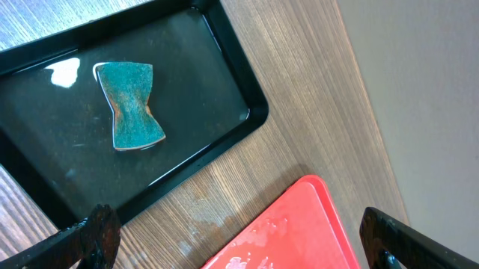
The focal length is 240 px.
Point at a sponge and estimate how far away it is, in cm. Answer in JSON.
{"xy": [132, 106], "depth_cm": 25.6}
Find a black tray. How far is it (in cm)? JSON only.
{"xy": [210, 90], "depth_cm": 33.2}
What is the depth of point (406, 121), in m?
0.48
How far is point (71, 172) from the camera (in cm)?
25.6
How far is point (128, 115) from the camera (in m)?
0.25
